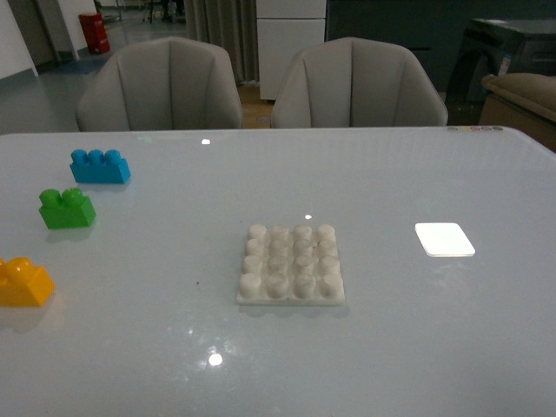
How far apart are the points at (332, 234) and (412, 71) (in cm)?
72.8
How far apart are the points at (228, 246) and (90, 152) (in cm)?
32.6
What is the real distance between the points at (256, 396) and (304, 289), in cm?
12.1
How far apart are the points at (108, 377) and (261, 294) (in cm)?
17.5
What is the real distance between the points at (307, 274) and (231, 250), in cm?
13.1
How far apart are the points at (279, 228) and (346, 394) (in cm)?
22.4
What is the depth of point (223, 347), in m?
0.36
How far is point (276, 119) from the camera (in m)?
0.92
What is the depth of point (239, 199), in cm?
59.8
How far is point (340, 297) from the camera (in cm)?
40.0
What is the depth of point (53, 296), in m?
0.42
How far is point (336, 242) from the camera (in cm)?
46.7
